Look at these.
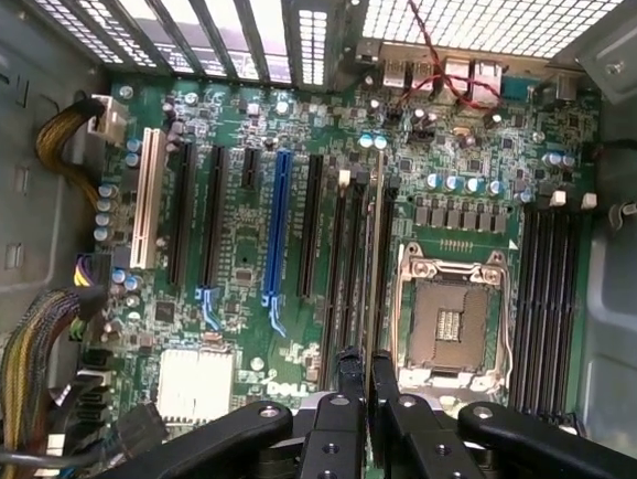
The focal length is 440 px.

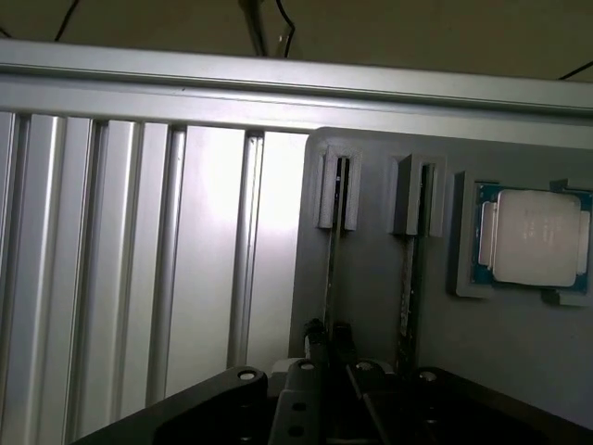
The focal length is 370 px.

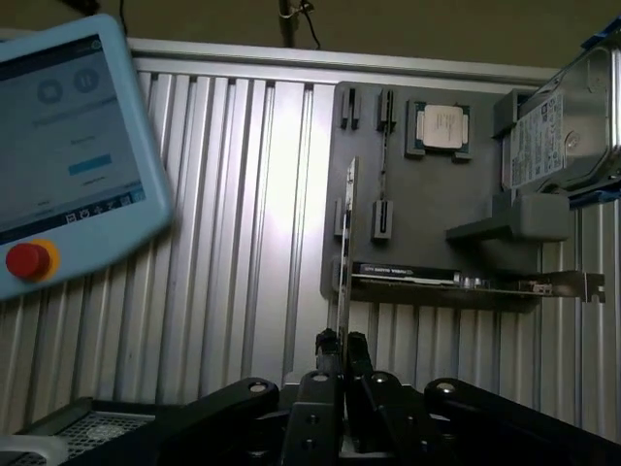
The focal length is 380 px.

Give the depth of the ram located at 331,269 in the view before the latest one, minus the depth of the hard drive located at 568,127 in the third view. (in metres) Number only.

-0.103

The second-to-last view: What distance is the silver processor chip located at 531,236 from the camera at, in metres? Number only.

0.160

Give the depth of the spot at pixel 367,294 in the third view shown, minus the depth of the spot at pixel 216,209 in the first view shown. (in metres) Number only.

0.087

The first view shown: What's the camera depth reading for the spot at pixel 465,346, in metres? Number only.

0.277

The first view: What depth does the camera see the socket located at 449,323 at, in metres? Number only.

0.278

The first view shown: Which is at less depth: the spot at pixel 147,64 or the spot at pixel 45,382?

spot at pixel 45,382

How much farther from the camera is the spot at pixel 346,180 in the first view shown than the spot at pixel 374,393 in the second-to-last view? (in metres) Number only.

0.172

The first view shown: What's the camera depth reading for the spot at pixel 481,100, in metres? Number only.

0.254

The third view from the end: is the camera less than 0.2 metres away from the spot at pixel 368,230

Nope.

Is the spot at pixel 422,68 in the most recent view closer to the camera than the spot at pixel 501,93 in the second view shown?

Nope.

